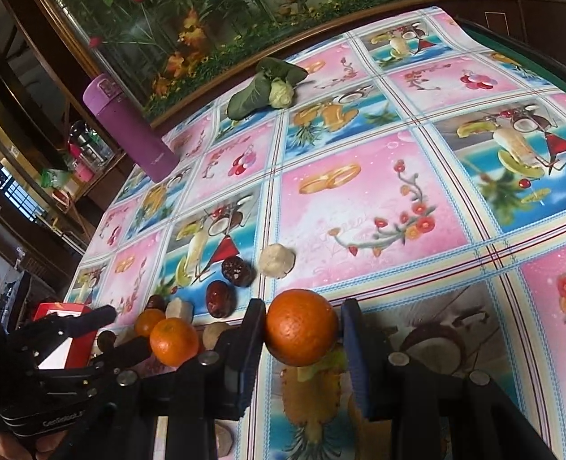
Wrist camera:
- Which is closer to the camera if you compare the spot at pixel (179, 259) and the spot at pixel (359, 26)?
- Pretty sure it's the spot at pixel (179, 259).
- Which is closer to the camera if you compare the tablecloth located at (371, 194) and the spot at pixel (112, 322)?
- Pretty sure it's the tablecloth located at (371, 194).
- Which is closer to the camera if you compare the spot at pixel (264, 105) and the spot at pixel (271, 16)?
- Pretty sure it's the spot at pixel (264, 105).
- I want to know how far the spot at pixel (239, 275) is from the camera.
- Approximately 182 millimeters.
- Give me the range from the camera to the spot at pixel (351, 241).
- 169 millimeters from the camera.
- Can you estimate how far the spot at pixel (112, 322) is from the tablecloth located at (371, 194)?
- Just about 253 millimeters.
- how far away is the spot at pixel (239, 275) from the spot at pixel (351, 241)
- Around 77 millimeters, point to point.
